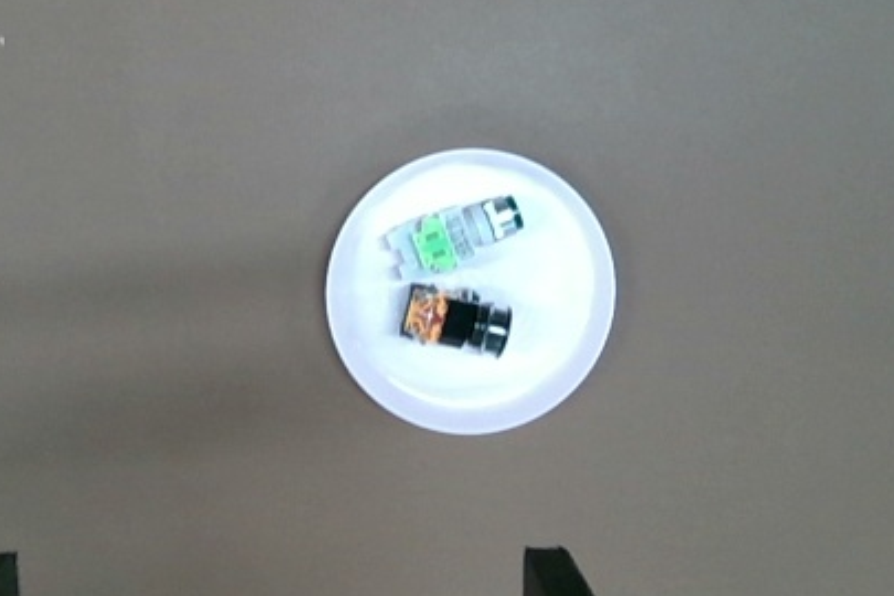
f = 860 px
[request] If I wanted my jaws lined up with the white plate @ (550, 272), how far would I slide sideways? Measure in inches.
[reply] right: 6.3
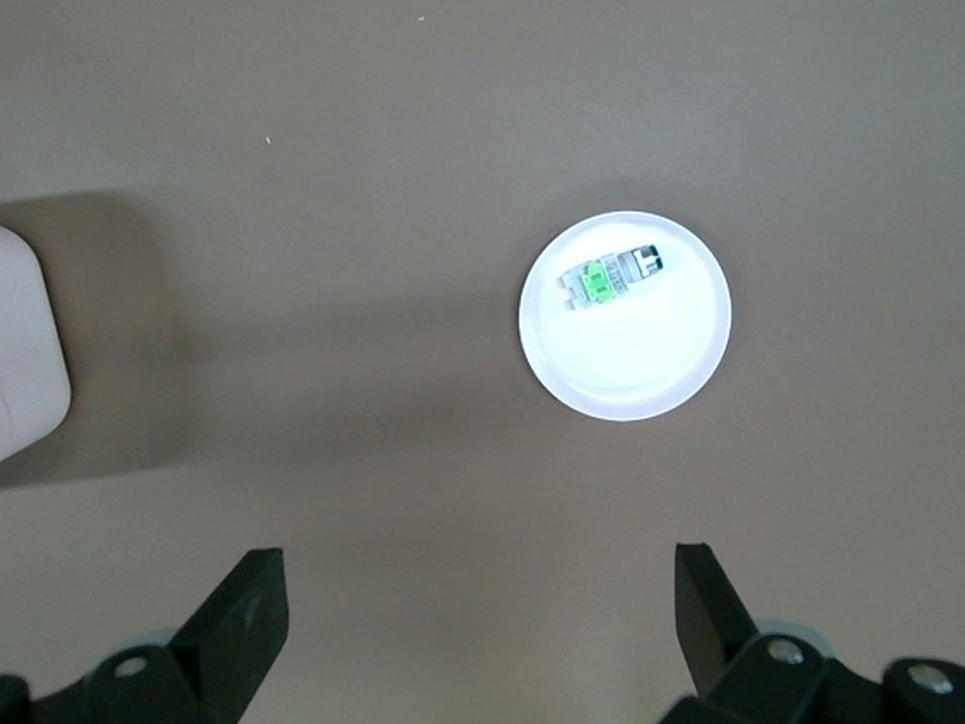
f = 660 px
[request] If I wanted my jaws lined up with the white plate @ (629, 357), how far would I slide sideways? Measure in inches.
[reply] right: 4.3
